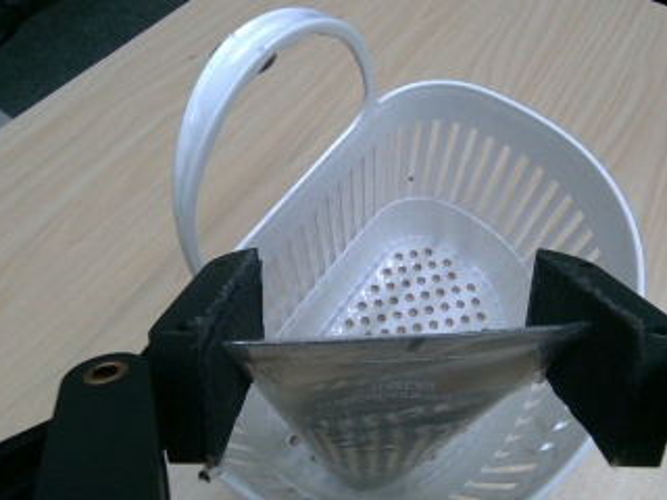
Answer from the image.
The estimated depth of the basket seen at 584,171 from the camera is 158 millimetres.
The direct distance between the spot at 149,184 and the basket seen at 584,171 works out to 243 millimetres.
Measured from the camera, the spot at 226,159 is 296 millimetres away.
